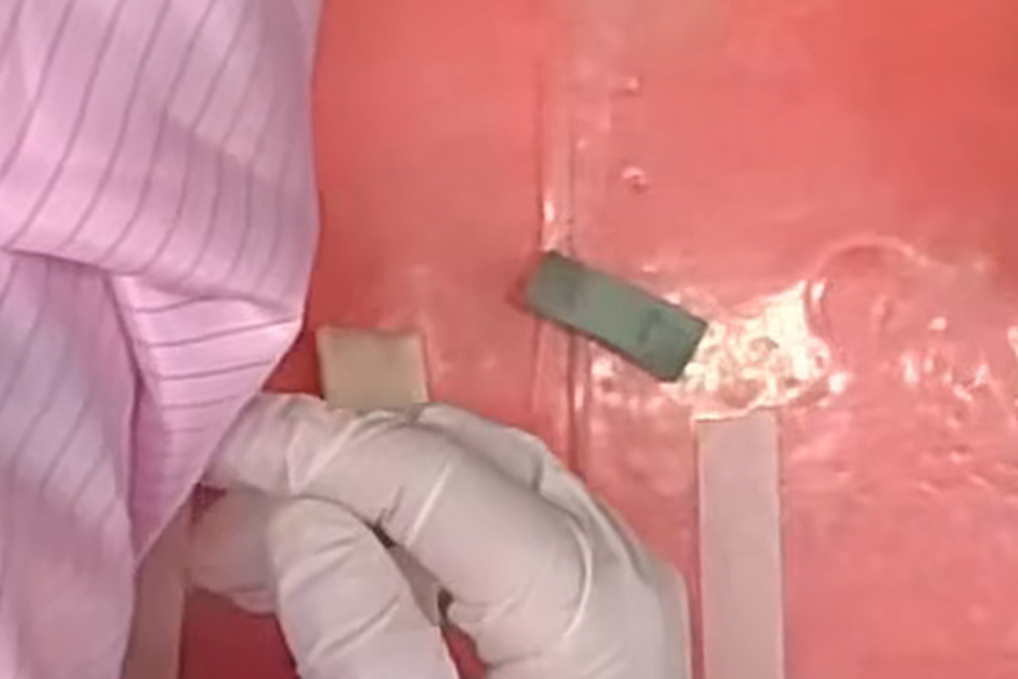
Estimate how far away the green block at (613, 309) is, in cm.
34.9
